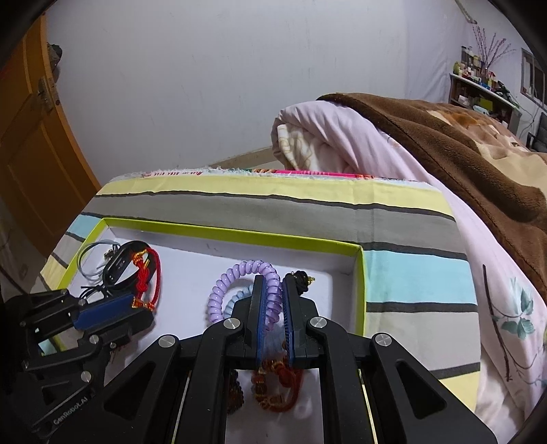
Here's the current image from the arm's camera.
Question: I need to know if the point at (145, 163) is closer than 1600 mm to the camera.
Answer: yes

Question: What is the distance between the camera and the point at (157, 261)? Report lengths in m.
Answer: 0.167 m

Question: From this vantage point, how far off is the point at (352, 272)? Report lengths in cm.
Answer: 13.8 cm

